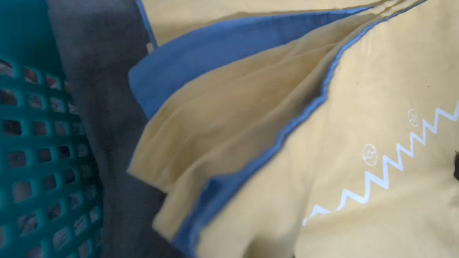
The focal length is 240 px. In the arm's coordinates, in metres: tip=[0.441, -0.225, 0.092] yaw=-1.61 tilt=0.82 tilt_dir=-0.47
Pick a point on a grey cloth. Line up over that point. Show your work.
Grey cloth: pixel (86, 67)
Spot straight below the gripper: (245, 220)
Offset right in the picture ≈ -0.070 m
Offset up in the picture ≈ 0.061 m
Picture right, in the arm's axes = (cos(yaw), sin(yaw)) = (cos(-1.61), sin(-1.61)) = (-0.039, -0.999)
Picture up, in the arm's axes = (-sin(yaw), cos(yaw)) = (0.999, -0.039)
Move = offset right × picture right + offset up × picture up = -0.070 × (-0.039, -0.999) + 0.061 × (0.999, -0.039) = (0.064, 0.068) m
Goal = tip + move = (0.441, -0.225) + (0.064, 0.068) = (0.505, -0.157) m
Distance to move = √(0.064² + 0.068²) = 0.093 m
Lined up before the move (within 0.02 m)? 0.093 ≥ 0.02, so no
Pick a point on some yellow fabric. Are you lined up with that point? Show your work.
Yellow fabric: pixel (379, 104)
Spot straight below the gripper: (245, 220)
Offset right in the picture ≈ 0.099 m
Offset up in the picture ≈ 0.060 m
Picture right, in the arm's axes = (cos(yaw), sin(yaw)) = (cos(-1.61), sin(-1.61)) = (-0.039, -0.999)
Picture up, in the arm's axes = (-sin(yaw), cos(yaw)) = (0.999, -0.039)
Move = offset right × picture right + offset up × picture up = 0.099 × (-0.039, -0.999) + 0.060 × (0.999, -0.039) = (0.056, -0.101) m
Goal = tip + move = (0.441, -0.225) + (0.056, -0.101) = (0.497, -0.326) m
Distance to move = √(0.056² + (-0.101)²) = 0.115 m
Lined up (within 0.02 m)? 0.115 ≥ 0.02, so no
